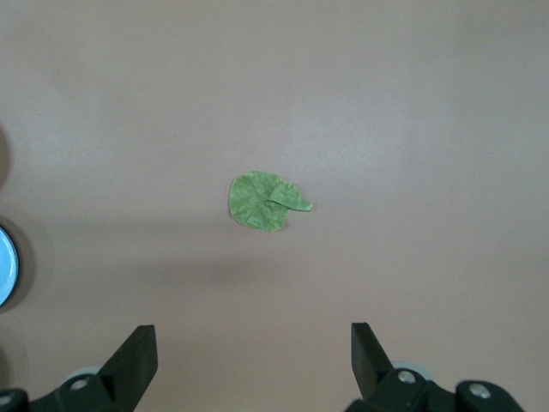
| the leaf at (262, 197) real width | 13.1 cm. |
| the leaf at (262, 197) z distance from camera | 59.4 cm. |
